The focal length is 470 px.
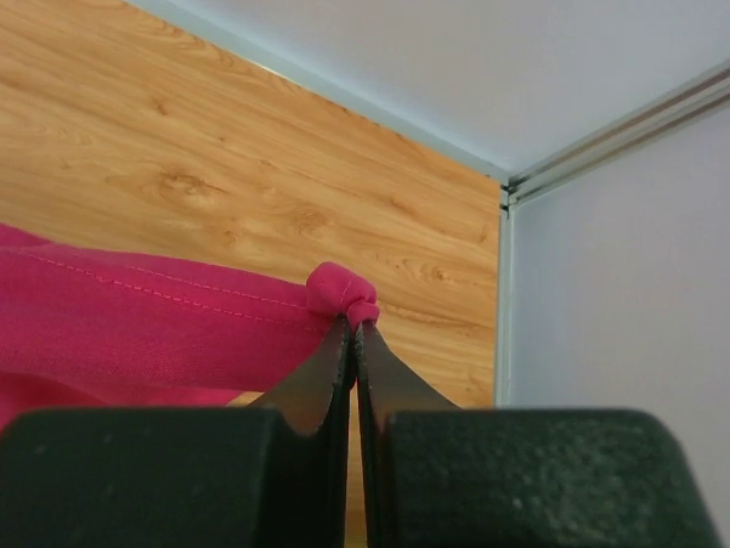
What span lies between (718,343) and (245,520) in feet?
1.585

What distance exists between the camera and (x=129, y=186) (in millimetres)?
372

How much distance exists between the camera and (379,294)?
0.470 metres

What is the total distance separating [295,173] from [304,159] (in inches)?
0.74

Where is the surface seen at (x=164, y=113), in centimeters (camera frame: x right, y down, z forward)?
(-17.4, -13.9, 40.1)

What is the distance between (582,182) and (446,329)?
0.254 meters

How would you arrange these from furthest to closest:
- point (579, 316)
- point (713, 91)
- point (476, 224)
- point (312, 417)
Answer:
1. point (476, 224)
2. point (579, 316)
3. point (713, 91)
4. point (312, 417)

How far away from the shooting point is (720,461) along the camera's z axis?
0.377 meters

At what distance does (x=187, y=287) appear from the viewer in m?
0.167

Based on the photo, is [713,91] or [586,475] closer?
[586,475]

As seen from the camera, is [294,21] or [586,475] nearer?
[586,475]

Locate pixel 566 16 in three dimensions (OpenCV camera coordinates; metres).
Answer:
(0.178, -0.227, 0.409)

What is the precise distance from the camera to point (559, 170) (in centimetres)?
58.7

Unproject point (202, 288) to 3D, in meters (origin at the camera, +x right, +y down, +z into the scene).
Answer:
(-0.058, 0.005, 0.168)

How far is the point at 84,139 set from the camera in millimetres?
363

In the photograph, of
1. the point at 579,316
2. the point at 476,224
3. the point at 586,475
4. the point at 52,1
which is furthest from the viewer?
the point at 476,224

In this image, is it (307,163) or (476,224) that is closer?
(307,163)

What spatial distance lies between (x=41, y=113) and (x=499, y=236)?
0.490m

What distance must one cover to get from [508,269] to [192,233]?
397 mm

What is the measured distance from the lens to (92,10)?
390 millimetres

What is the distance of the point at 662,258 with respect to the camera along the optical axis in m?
0.460

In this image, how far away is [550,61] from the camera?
457 mm

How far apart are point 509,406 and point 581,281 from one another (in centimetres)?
17.0
